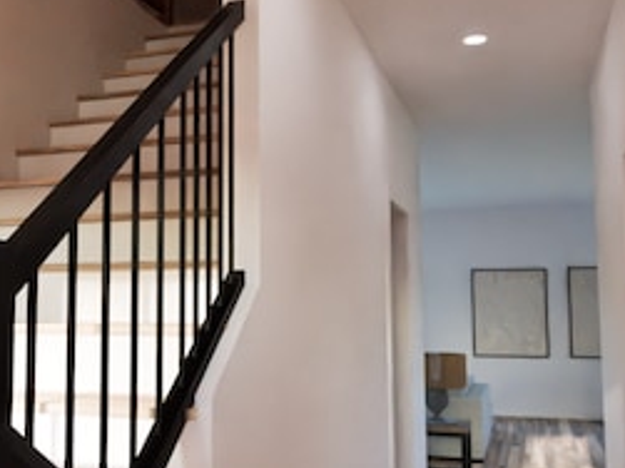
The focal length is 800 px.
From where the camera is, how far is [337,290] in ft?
10.4

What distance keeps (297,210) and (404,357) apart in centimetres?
280

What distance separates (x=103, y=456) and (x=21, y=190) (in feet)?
5.36

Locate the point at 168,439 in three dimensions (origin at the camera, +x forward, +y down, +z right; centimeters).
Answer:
(167, 44, -31)

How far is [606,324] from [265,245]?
2606 millimetres

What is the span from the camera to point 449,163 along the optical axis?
7054 mm

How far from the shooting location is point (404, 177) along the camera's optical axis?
5.08 m

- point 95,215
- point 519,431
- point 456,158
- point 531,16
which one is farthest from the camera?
point 519,431

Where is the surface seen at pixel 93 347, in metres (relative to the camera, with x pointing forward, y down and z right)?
(1.96, 0.29, -0.55)

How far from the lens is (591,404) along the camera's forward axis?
32.3 feet

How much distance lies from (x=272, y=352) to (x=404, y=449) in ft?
9.75

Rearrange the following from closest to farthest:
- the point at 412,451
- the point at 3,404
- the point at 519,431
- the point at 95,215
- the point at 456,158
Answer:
the point at 3,404
the point at 95,215
the point at 412,451
the point at 456,158
the point at 519,431

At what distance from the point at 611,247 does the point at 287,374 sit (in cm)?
219

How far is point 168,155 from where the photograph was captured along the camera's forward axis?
9.28 feet

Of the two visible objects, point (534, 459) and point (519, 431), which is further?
point (519, 431)

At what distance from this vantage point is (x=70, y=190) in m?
1.24

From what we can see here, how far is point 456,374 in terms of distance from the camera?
287 inches

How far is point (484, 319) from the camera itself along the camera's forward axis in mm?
10324

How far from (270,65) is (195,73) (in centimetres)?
50

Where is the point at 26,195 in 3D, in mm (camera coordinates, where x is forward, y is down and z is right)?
(2818, -141, -1048)

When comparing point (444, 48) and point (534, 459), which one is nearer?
point (444, 48)

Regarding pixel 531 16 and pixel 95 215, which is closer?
pixel 95 215

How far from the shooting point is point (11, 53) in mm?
3150
